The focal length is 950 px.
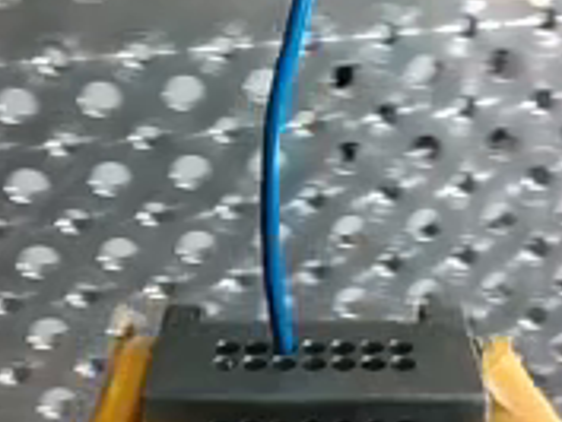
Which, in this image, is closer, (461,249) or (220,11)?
(220,11)

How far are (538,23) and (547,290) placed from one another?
72 millimetres

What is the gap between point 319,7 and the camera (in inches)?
9.09

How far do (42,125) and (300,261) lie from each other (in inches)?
2.88

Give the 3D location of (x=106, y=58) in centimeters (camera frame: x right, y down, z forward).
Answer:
(-4.2, -3.6, 22.9)

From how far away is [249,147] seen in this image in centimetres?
23.9

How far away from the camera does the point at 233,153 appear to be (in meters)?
0.24

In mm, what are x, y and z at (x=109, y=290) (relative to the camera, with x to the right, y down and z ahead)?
(-44, 21, 247)

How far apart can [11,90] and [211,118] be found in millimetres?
48

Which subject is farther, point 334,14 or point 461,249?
point 461,249

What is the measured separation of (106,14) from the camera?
22.6 centimetres

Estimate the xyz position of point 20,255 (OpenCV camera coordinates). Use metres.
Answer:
(-0.065, 0.011, 0.242)

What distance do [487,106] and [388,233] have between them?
4.1 centimetres

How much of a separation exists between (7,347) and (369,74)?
0.12m

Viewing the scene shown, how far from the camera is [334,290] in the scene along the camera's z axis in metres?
0.25

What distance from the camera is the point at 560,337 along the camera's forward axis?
10.42 inches

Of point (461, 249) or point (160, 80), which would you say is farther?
point (461, 249)

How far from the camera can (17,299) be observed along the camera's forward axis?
0.25m

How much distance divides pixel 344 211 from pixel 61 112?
75 mm

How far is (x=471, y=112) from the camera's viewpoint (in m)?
0.24

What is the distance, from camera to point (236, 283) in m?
0.25
